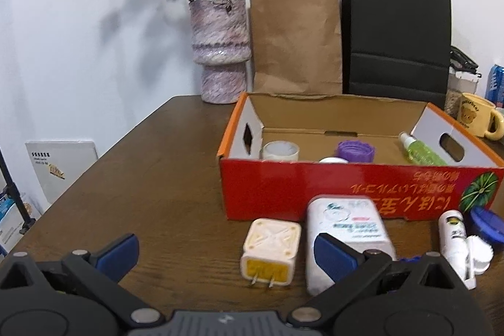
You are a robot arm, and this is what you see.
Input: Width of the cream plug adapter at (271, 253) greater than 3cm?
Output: Yes
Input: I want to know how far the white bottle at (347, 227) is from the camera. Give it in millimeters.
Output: 191mm
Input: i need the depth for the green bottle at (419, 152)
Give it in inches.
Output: 12.6in
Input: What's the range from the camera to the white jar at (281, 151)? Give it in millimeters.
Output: 358mm
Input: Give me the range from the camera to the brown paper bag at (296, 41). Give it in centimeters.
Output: 55.7cm
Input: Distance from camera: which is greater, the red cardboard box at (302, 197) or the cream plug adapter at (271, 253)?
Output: The red cardboard box
